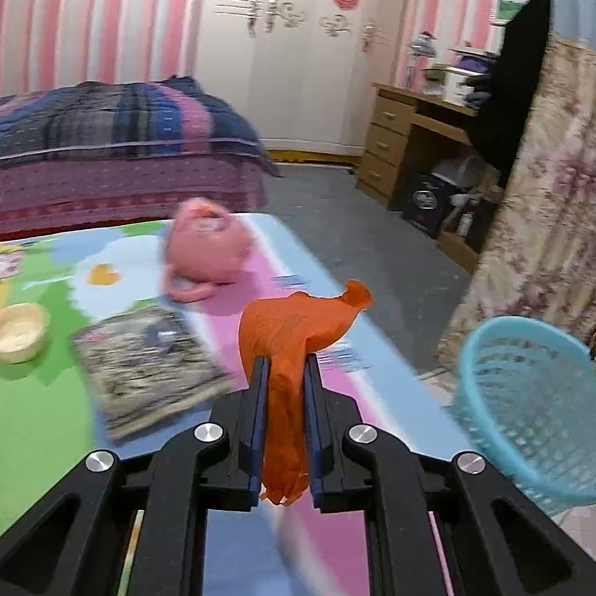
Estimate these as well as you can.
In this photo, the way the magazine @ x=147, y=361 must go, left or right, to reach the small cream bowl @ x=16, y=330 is left.
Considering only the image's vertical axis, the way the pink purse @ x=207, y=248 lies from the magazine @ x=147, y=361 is up.
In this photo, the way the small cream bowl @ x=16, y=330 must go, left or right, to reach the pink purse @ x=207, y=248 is right.
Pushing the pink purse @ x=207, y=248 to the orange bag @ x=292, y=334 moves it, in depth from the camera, closer
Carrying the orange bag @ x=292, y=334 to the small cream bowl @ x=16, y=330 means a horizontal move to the left in the frame.
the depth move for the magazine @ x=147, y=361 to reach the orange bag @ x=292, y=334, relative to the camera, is closer
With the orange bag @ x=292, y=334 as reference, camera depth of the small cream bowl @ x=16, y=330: farther.
